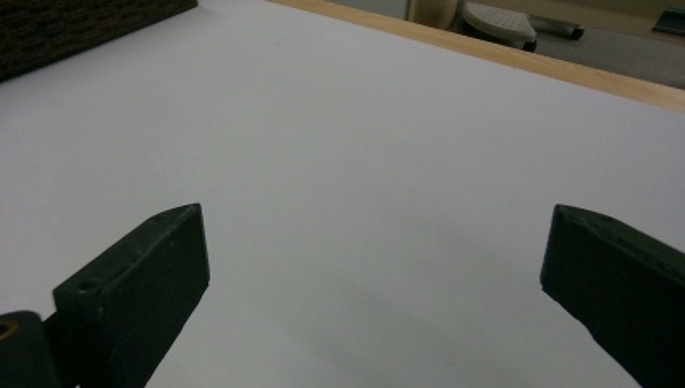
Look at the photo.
farther from camera: the point at (296,333) than the bare white bench located at (364,146)? no
farther from camera: the point at (247,327) than the basket located at (73,28)? no
farther from camera: the point at (545,102) than the point at (306,367)? yes
farther from camera: the point at (527,117) than the point at (519,309)? yes
